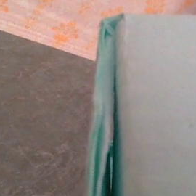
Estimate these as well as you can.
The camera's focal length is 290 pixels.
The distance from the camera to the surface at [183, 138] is 2.6 inches.
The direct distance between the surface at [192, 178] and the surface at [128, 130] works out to 0.7 inches.
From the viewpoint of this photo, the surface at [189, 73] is 3.2 inches away.
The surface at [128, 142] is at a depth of 2.7 inches.
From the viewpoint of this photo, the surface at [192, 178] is 2.4 inches away.
